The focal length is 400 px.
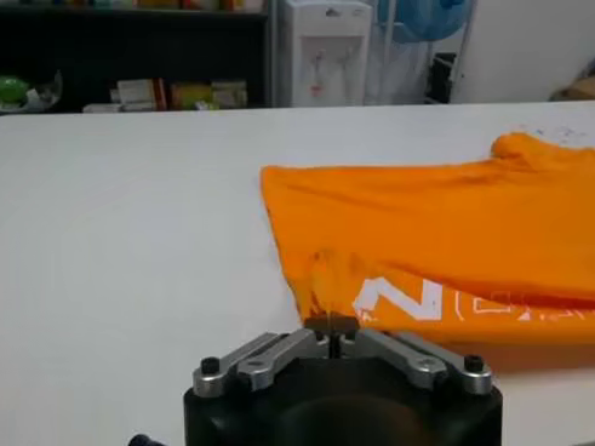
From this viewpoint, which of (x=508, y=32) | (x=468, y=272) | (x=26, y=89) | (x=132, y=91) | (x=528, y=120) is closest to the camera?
(x=468, y=272)

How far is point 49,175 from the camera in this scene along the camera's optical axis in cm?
47.2

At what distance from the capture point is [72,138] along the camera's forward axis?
55.7 centimetres

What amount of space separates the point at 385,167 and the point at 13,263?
0.40 m

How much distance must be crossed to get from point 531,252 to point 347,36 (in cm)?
130.1

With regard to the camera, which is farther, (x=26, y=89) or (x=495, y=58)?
(x=495, y=58)

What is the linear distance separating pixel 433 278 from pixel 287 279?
0.12m

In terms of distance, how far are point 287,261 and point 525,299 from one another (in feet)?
0.62

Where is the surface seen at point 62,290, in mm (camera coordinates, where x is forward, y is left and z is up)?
(317, 185, -53)

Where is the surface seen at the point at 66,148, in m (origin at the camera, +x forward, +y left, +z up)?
(0.531, 0.304, 0.098)

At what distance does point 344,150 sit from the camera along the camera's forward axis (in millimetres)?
548

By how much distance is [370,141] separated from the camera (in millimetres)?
579

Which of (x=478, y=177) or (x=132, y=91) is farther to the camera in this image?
(x=132, y=91)

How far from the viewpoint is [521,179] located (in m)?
0.48

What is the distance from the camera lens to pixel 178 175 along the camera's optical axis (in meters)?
0.48

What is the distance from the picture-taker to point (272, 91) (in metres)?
1.77

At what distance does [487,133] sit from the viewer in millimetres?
621

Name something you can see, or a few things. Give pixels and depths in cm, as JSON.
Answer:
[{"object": "orange fabric", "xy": [488, 232], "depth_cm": 38.5}]
